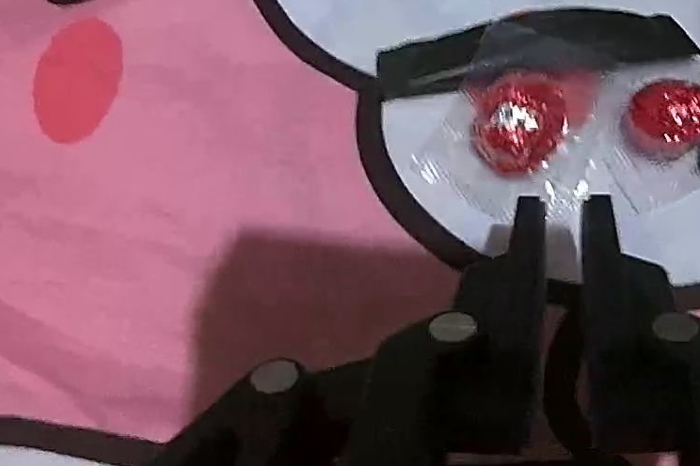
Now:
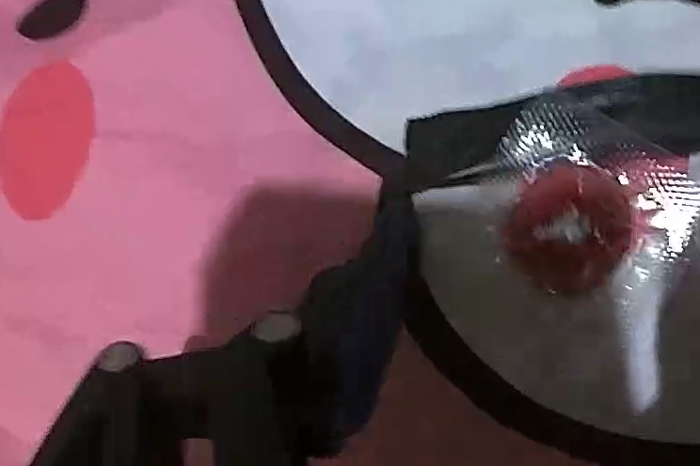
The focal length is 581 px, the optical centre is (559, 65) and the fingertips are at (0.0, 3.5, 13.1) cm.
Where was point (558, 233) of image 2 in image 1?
[497, 125]
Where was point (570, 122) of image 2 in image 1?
[506, 49]
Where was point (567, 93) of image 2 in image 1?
[502, 25]
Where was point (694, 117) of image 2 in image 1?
[608, 45]
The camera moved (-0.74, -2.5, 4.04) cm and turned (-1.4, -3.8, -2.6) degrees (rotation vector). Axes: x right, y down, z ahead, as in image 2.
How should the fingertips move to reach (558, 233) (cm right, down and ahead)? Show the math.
In image 1: (497, 125)
Lens distortion: small
Corrected for the turn = (497, 125) rotated by (1.4, 3.8, 2.6) degrees = (534, 108)
Shift in y = 108 − 233 = -125 px
Pixels from centre = 108 − 65 = 43 px
Depth = (focal length × move down − pixels from centre × move ahead) ÷ shift = (581 × (-2.5) − 43 × 4.04) ÷ (-125) = (-1452.5 − 173.72) ÷ (-125) = -1626.22 ÷ (-125) = 13.0 cm
Right of the camera = (x − centre x) × depth ÷ focal length = (558 − 559) × 13.0 ÷ 581 = 0.0 cm
Down from the camera = (y − centre y) × depth ÷ focal length = (233 − 65) × 13.0 ÷ 581 = 3.8 cm
From the fingertips = (right, down, depth) − fingertips = (0.0, 3.8, 13.0) − (0.0, 3.5, 13.1) = (0.0, 0.3, -0.1) cm
Is that point where the fingertips would close? yes
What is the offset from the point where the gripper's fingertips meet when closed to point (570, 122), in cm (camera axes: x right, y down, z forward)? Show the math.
In image 1: (506, 49)
Lens distortion: small
Corrected for the turn = (506, 49) rotated by (1.4, 3.8, 2.6) degrees = (546, 33)
Shift in y = 33 − 122 = -89 px
Pixels from centre = 33 − 65 = -32 px
Depth = (focal length × move down − pixels from centre × move ahead) ÷ shift = (581 × (-2.5) − (-32) × 4.04) ÷ (-89) = (-1452.5 − (-129.28)) ÷ (-89) = -1323.22 ÷ (-89) = 14.9 cm
Right of the camera = (x − centre x) × depth ÷ focal length = (570 − 559) × 14.9 ÷ 581 = 0.3 cm
Down from the camera = (y − centre y) × depth ÷ focal length = (122 − 65) × 14.9 ÷ 581 = 1.5 cm
From the fingertips = (right, down, depth) − fingertips = (0.3, 1.5, 14.9) − (0.0, 3.5, 13.1) = (0.3, -2.0, 1.8) cm
Is that point where the fingertips would close? no
